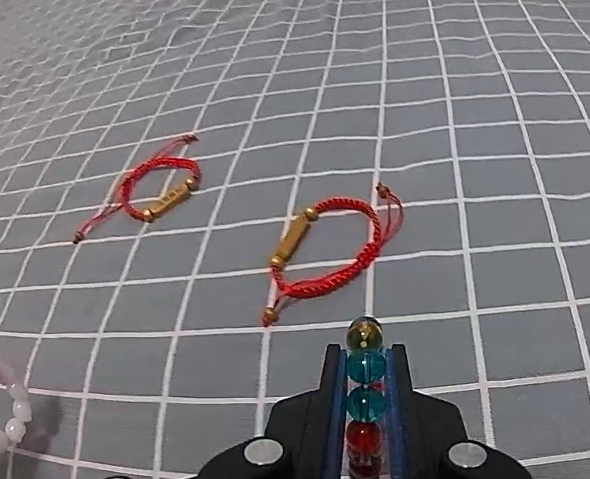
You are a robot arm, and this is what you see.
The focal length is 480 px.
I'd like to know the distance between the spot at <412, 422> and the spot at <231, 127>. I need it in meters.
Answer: 0.316 meters.
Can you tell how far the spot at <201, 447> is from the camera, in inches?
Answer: 7.9 inches.
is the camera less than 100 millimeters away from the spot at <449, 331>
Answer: No.
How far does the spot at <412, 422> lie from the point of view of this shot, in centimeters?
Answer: 8.2 centimeters.
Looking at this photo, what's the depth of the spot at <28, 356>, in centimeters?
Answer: 25.7 centimeters.
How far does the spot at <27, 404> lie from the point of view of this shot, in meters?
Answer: 0.207 meters.
